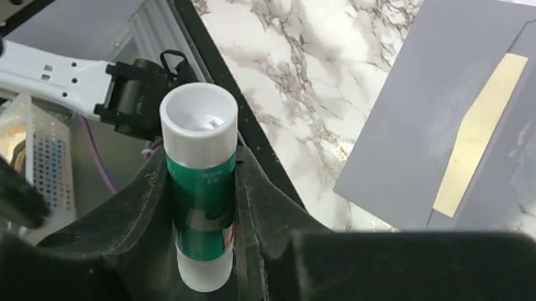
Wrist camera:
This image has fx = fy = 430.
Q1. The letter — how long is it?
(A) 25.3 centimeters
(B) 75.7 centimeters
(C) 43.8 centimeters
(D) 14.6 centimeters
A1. D

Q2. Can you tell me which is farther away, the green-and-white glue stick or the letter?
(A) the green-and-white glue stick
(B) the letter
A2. B

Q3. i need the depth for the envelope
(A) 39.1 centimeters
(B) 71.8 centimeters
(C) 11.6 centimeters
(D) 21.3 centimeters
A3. A

